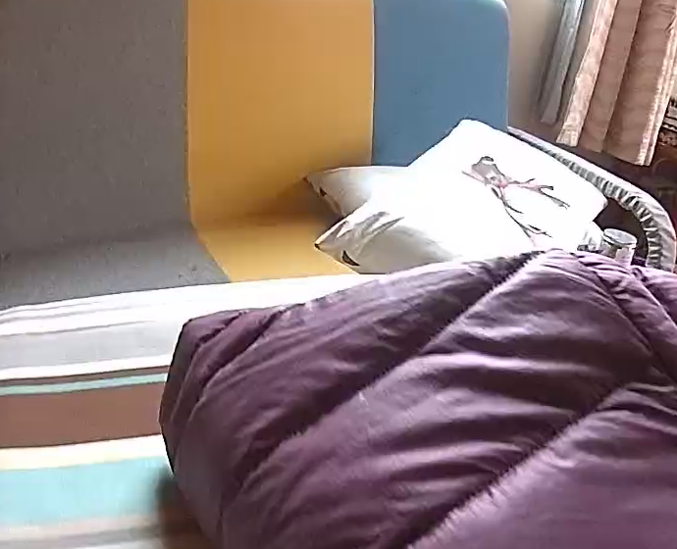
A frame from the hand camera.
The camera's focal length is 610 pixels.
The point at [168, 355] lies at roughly 38.0 cm from the camera.
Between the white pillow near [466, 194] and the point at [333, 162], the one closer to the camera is the white pillow near [466, 194].
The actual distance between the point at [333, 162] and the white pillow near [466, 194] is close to 37.7 cm.
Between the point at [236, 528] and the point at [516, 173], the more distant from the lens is the point at [516, 173].
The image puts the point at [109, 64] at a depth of 98.5 cm.
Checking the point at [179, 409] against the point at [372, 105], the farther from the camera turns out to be the point at [372, 105].
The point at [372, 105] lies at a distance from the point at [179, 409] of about 104.6 cm.
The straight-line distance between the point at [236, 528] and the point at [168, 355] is 19.3 cm.
